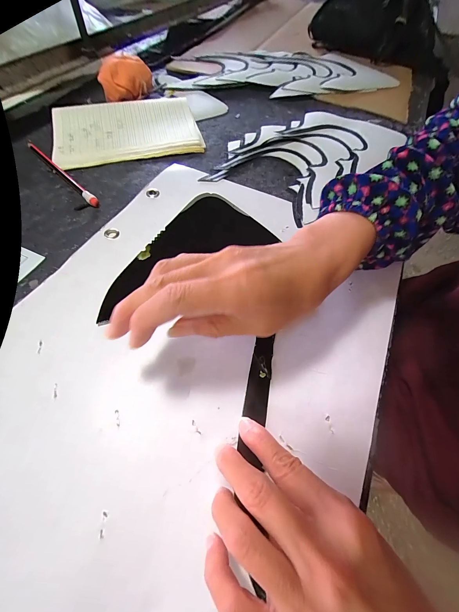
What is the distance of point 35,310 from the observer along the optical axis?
0.788ft

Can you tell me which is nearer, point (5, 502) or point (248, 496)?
point (248, 496)

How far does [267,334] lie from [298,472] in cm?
8.2

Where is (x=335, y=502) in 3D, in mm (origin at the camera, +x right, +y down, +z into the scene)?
(53, 99, 134)

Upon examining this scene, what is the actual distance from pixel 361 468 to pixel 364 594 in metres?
0.083

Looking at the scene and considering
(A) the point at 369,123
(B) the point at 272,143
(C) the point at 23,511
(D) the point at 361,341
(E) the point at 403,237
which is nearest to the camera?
(C) the point at 23,511

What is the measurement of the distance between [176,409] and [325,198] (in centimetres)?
22.5

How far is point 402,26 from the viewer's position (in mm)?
573

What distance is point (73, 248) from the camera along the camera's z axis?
0.288 meters

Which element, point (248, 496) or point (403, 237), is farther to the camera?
point (403, 237)

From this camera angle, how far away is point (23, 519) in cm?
16.2

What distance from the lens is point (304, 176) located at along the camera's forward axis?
0.369 metres

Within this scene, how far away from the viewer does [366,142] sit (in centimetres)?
42.3

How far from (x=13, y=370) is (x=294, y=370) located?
22.6 centimetres

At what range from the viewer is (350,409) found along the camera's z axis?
20.9 centimetres

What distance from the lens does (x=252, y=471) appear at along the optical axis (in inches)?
5.84

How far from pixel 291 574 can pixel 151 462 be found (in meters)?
0.105

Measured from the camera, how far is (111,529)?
0.163 m

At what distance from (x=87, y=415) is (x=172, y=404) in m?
0.061

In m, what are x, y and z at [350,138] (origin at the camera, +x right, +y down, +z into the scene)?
(0.192, -0.266, 0.424)

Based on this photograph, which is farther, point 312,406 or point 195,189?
point 195,189

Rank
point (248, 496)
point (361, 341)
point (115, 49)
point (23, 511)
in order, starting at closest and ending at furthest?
point (248, 496)
point (23, 511)
point (361, 341)
point (115, 49)

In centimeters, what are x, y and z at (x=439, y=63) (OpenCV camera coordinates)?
(48.6, -56.1, 61.8)
